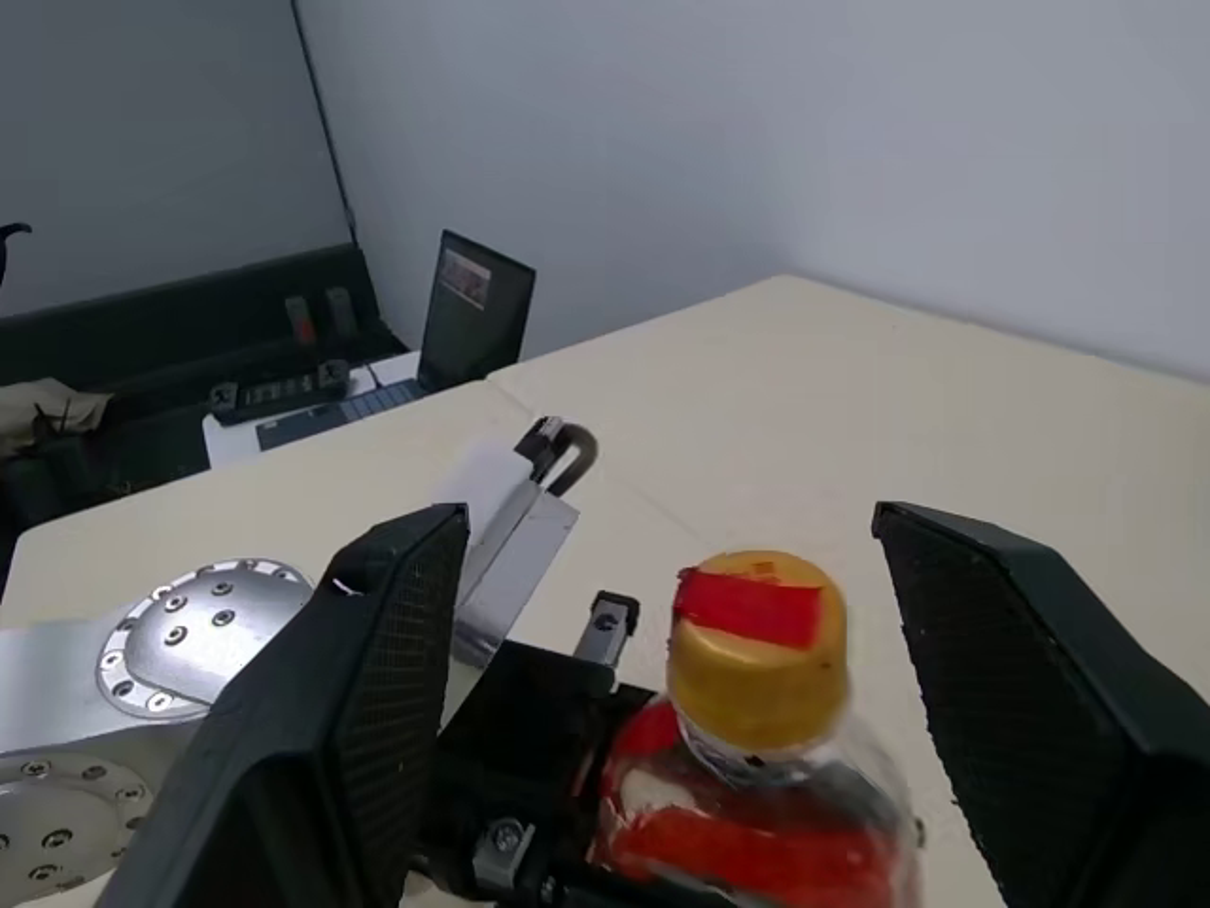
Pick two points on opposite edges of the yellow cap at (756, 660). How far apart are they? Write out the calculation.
Actual size: about 2.7 cm
Edge pixels: (668, 660), (846, 660)
Size in pixels = 846 - 668 = 178 px
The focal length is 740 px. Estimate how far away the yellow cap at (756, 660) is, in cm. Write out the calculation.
Depth = focal length * actual size / size in pixels = 740 * 2.7 / 178 = 11.2 cm
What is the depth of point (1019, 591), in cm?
7.0
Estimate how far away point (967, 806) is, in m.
0.08
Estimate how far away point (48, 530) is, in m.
0.54
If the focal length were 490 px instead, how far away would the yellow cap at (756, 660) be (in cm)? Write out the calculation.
Depth = focal length * actual size / size in pixels = 490 * 2.7 / 178 = 7.4 cm
